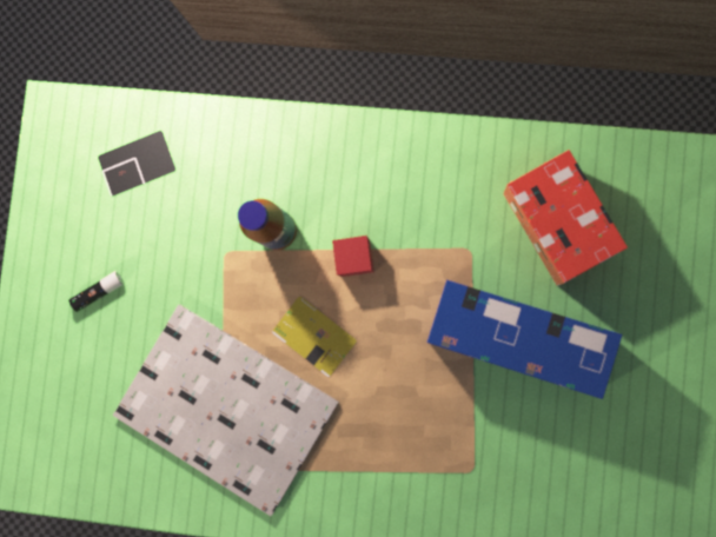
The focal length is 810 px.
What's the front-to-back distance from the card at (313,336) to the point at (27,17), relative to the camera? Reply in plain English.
773 mm, approximately.
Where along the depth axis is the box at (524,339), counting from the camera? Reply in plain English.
Maybe 844 mm.
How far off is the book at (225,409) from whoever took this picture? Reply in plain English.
934 mm from the camera.
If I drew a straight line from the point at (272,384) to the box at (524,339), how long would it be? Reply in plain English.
Close to 292 mm.
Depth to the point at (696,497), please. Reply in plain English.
Somewhere near 882 mm.
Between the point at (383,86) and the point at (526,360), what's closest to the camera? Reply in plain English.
The point at (526,360), it seems.
